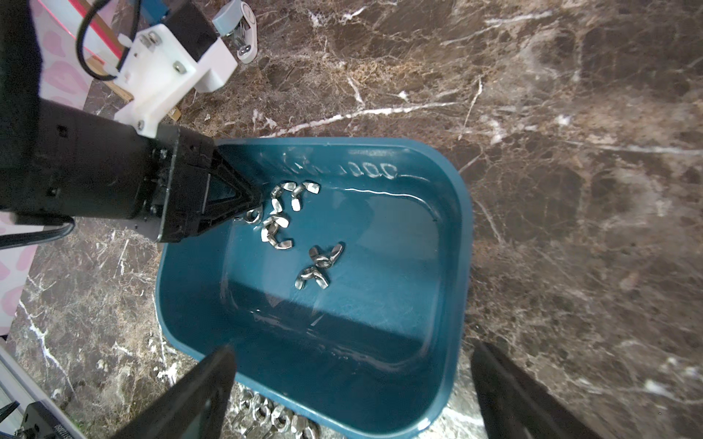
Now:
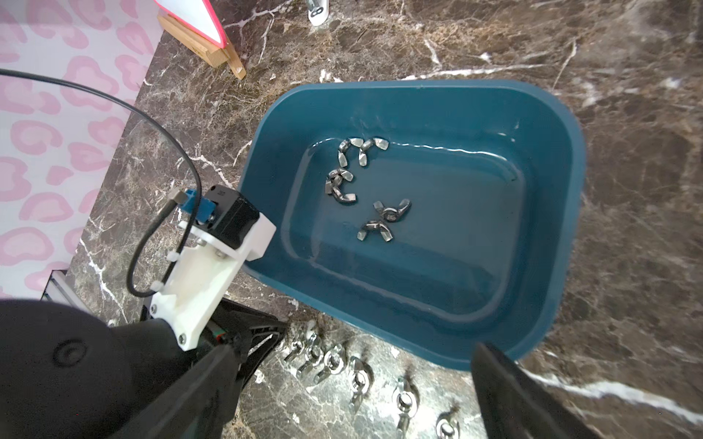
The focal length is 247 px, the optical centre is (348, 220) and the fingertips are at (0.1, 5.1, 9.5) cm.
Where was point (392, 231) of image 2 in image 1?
[327, 277]
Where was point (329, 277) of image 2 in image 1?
[270, 330]
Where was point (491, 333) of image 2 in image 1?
[422, 379]
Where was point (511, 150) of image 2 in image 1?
[428, 193]
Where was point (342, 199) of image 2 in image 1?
[278, 247]
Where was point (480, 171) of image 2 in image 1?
[406, 212]
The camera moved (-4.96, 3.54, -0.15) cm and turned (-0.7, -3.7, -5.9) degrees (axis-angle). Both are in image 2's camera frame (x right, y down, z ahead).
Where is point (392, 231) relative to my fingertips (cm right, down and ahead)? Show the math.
Match in image 1: (327, 277)
Lens distortion: small
Corrected for the turn = (327, 277) rotated by (0.7, 3.7, 5.9) degrees = (337, 272)
Disparity in x = 337 − 392 = -55 px
Pixels from centre = 337 − 348 = -11 px
Depth = (focal length × move right − pixels from centre × move ahead) / disparity = (247 × (-4.96) − (-11) × (-0.15)) / (-55) = (-1225.12 − 1.65) / (-55) = -1226.77 / (-55) = 22.3 cm
Right of the camera = (x − centre x) × depth / focal length = (392 − 348) × 22.3 / 247 = 4.0 cm
Down from the camera = (y − centre y) × depth / focal length = (231 − 220) × 22.3 / 247 = 1.0 cm
Offset = (right, down, depth) − fingertips = (4.0, 1.0, 22.3) − (0.1, 5.1, 9.5) = (3.9, -4.1, 12.8) cm
Between the fingers? no
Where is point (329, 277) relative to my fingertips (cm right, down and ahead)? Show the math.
Match in image 1: (270, 330)
Lens distortion: small
Corrected for the turn = (270, 330) rotated by (0.7, 3.7, 5.9) degrees = (277, 317)
Disparity in x = 277 − 329 = -52 px
Pixels from centre = 277 − 348 = -71 px
Depth = (focal length × move right − pixels from centre × move ahead) / disparity = (247 × (-4.96) − (-71) × (-0.15)) / (-52) = (-1225.12 − 10.65) / (-52) = -1235.77 / (-52) = 23.8 cm
Right of the camera ≈ -1.8 cm
Down from the camera ≈ 5.2 cm
Offset = (right, down, depth) − fingertips = (-1.8, 5.2, 23.8) − (0.1, 5.1, 9.5) = (-1.9, 0.1, 14.3) cm
Between the fingers? no
